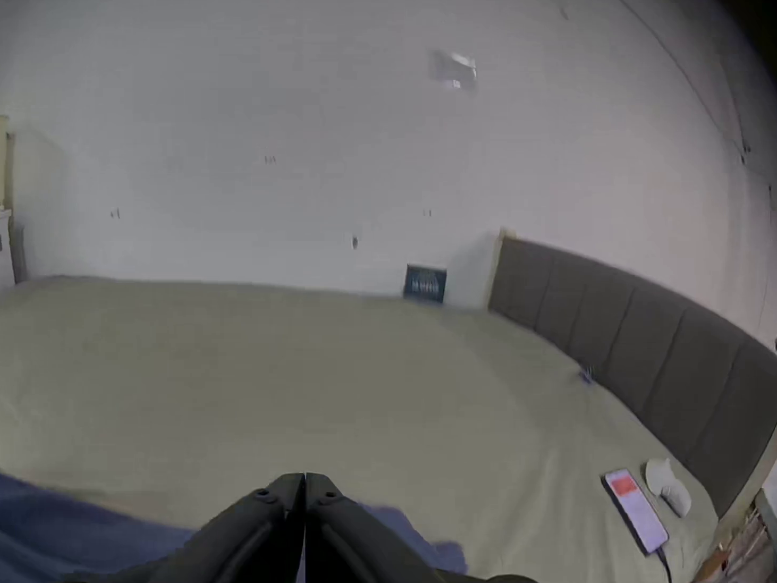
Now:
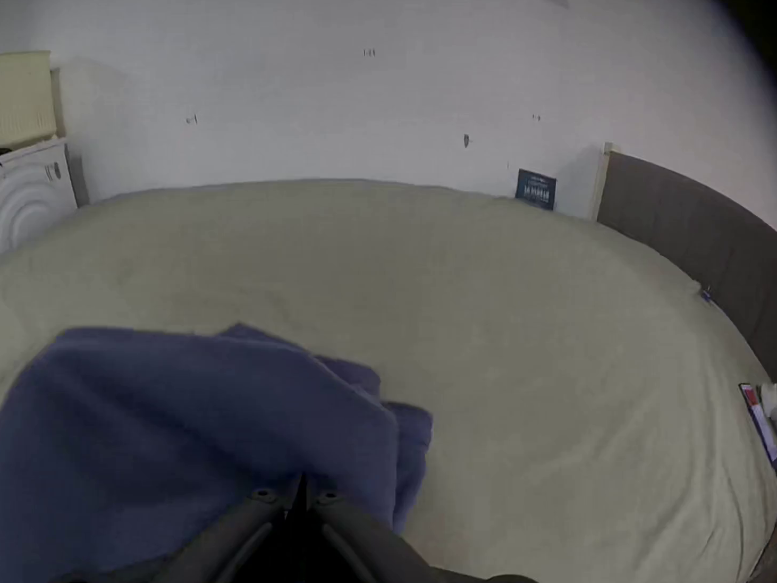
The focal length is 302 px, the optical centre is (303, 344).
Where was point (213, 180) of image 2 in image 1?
[130, 273]
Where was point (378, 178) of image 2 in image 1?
[271, 280]
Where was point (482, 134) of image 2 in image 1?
[372, 234]
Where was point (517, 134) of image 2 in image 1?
[408, 232]
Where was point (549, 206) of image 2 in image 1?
[438, 300]
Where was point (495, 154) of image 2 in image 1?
[383, 253]
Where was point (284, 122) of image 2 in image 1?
[191, 225]
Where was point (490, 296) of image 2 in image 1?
[256, 433]
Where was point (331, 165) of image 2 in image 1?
[230, 268]
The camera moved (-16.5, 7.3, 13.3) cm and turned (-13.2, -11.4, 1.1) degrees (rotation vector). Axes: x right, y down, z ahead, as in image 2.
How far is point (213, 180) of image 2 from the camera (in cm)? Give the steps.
Match in image 1: (130, 273)
Lens distortion: too large to triangulate
Depth ~ 100.3 cm
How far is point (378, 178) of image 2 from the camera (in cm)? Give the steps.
Match in image 1: (271, 280)
Lens distortion: too large to triangulate
Depth ~ 91.6 cm
